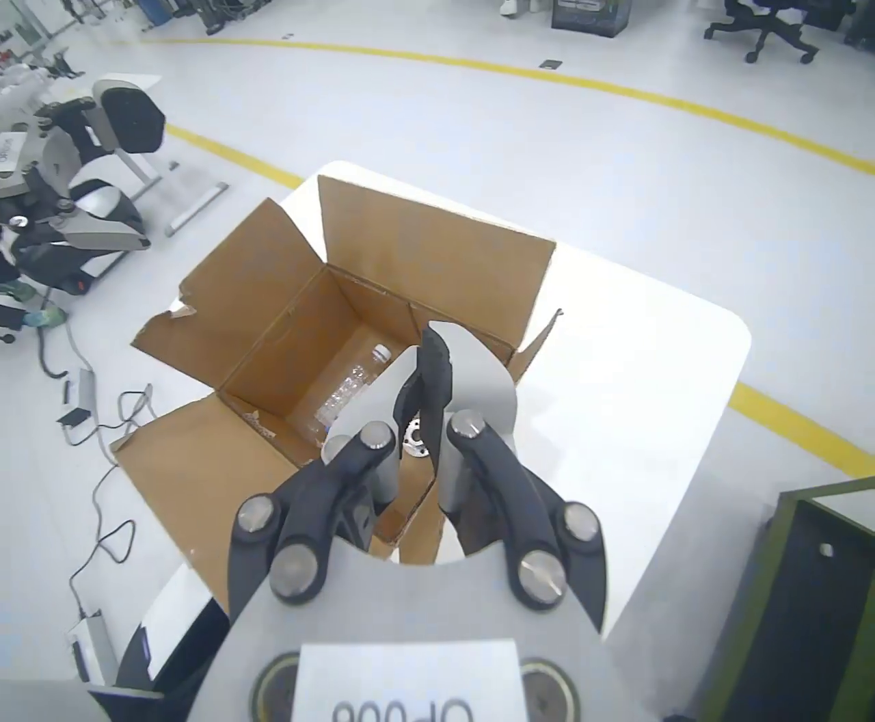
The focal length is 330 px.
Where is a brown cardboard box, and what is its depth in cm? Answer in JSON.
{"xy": [277, 327], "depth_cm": 45.7}
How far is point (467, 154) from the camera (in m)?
1.71
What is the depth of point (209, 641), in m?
0.67
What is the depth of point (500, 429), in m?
0.09
